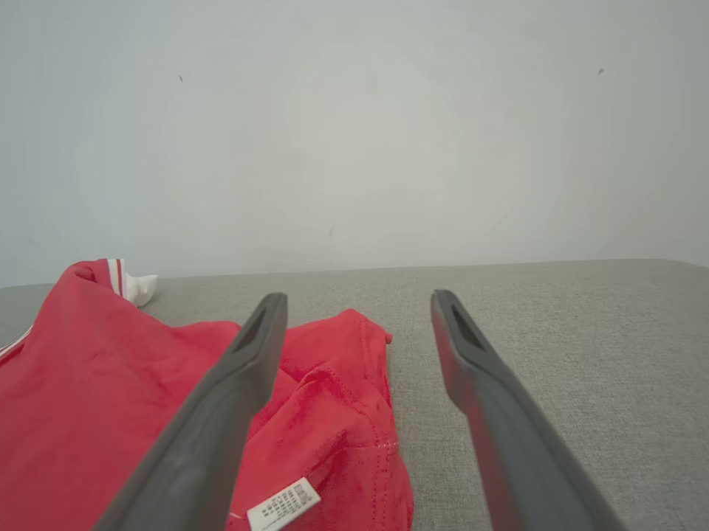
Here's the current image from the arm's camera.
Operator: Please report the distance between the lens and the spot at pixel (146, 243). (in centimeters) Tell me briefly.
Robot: 66.6 centimeters.
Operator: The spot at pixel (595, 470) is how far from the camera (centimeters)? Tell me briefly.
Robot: 17.3 centimeters or so.
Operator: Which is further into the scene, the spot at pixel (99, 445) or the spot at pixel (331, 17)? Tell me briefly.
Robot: My answer is the spot at pixel (331, 17).
